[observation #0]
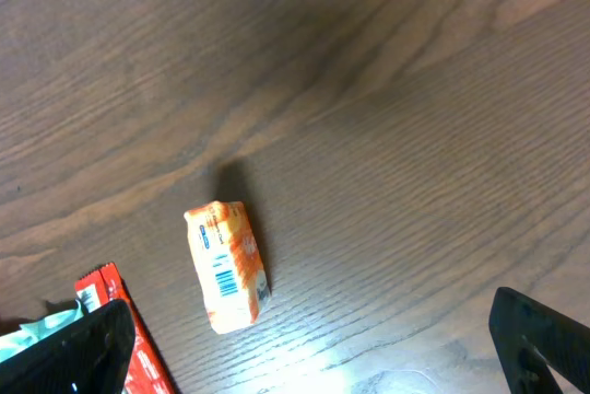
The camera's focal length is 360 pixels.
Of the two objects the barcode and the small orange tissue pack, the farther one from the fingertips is the barcode.
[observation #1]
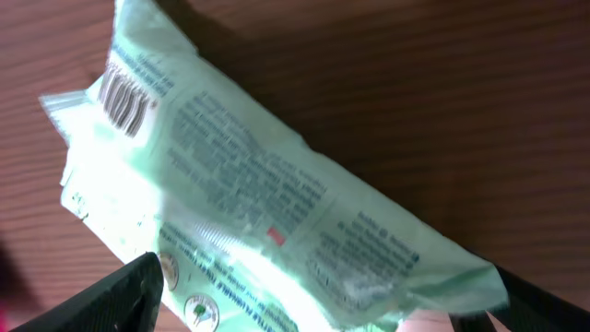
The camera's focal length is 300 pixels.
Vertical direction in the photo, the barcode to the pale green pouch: down.
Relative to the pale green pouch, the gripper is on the right.
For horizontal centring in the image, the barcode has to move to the right.
